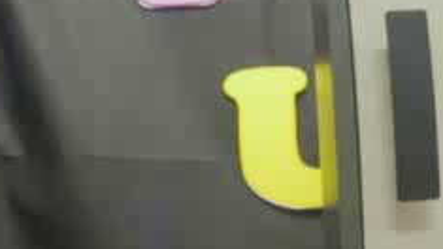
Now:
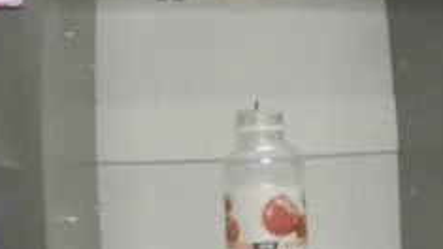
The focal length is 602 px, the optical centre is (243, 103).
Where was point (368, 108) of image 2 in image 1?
out of view
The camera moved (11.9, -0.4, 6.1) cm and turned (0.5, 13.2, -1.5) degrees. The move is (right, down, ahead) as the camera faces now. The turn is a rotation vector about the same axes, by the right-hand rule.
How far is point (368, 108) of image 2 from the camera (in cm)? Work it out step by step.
Match in image 1: out of view, so can't triangulate
Depth ≈ 78.2 cm
